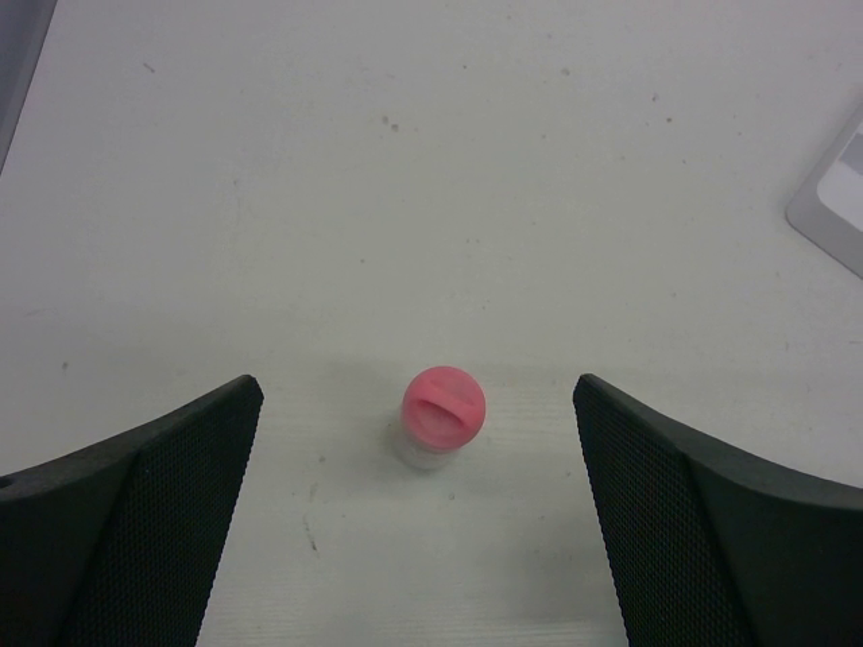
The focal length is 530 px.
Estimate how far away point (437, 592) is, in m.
0.34
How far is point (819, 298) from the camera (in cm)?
44.7
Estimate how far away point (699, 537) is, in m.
0.08
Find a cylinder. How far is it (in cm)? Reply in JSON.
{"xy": [442, 407], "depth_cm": 25.0}
